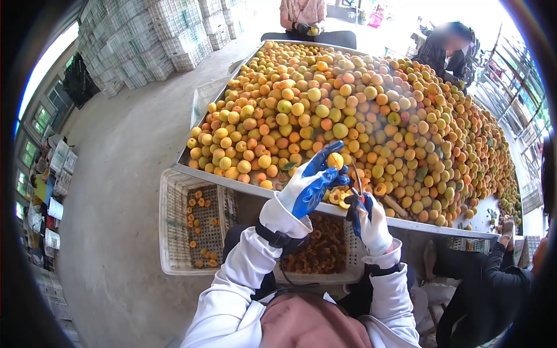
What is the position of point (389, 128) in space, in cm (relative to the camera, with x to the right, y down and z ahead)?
(35.5, -15.3, 51.7)

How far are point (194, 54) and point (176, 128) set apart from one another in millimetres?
1031

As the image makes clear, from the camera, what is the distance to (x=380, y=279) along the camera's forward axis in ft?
0.953

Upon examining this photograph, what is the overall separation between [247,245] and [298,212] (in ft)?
0.417

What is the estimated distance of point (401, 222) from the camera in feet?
1.435

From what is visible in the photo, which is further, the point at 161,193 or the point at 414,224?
the point at 161,193

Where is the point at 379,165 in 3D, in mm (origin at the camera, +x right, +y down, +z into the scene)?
(297, -26, 508)

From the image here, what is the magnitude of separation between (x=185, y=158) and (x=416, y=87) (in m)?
0.917

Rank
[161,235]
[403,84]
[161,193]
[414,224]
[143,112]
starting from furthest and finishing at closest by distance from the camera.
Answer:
[143,112] → [161,193] → [161,235] → [403,84] → [414,224]

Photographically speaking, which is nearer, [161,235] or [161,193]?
[161,235]

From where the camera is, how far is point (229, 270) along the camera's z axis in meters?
0.318

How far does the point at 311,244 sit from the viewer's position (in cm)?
75.2

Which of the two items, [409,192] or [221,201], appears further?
[221,201]

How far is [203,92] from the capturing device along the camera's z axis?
108.6 cm

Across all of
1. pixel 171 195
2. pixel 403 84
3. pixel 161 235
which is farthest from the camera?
pixel 171 195

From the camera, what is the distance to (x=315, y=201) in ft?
1.151

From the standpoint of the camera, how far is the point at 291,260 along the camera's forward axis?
0.720 metres

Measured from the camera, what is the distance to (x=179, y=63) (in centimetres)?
152.9

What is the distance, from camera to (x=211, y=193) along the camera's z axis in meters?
0.985

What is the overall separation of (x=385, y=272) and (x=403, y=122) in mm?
472

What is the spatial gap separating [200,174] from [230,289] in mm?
385

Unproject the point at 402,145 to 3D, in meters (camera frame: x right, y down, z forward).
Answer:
(0.398, -0.098, 0.507)

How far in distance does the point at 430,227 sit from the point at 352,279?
13.22 inches
